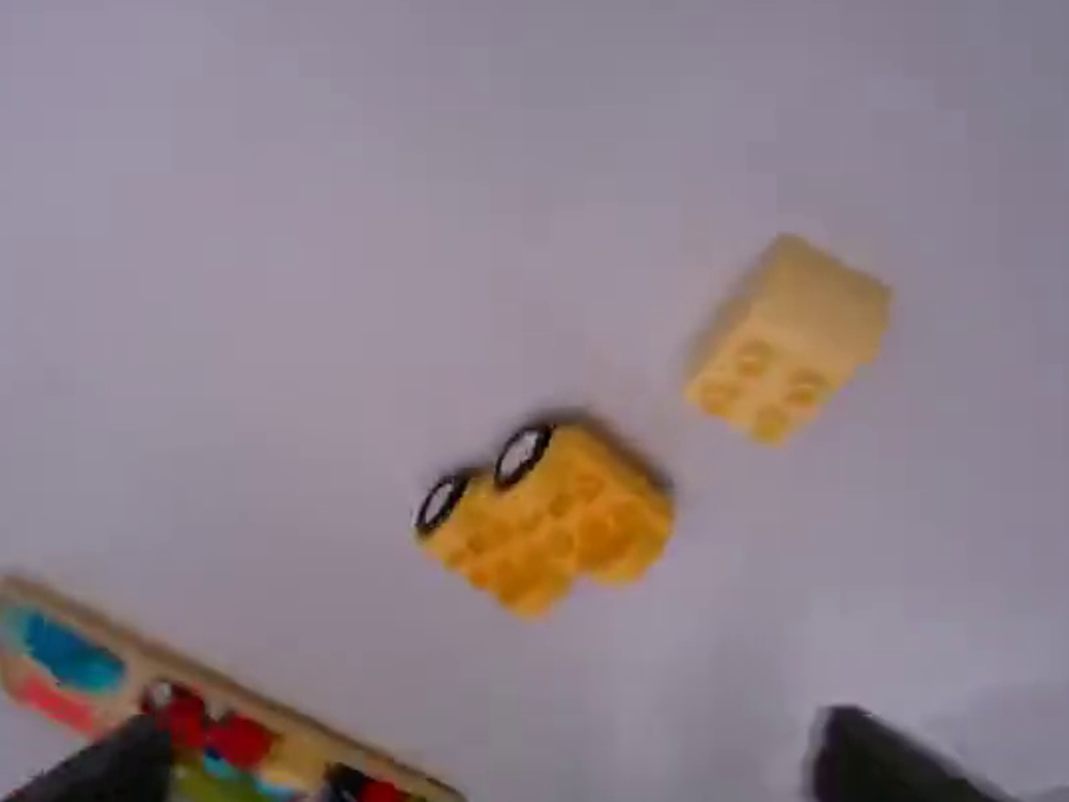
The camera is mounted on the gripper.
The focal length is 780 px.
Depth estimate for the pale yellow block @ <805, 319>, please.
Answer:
189 mm
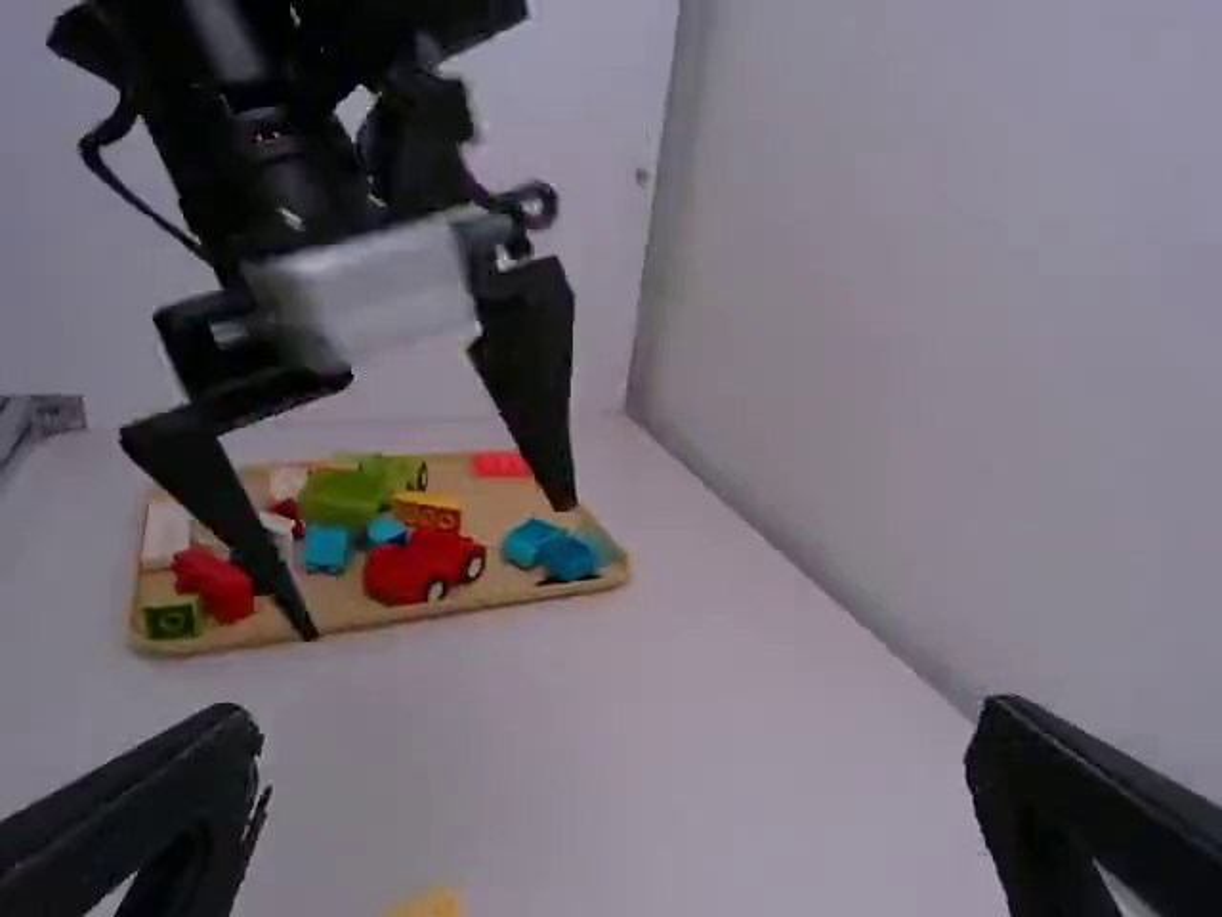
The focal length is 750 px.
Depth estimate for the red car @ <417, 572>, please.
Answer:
566 mm
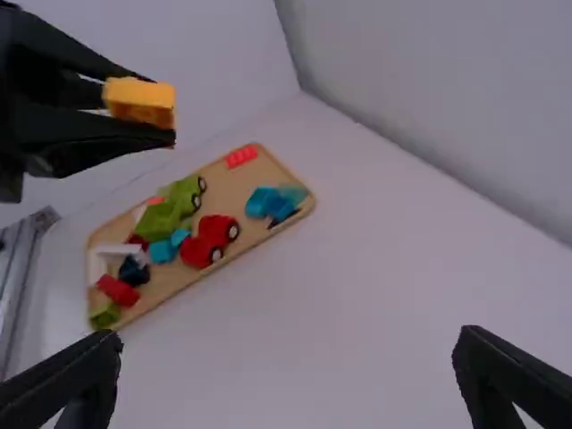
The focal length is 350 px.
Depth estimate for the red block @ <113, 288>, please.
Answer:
496 mm
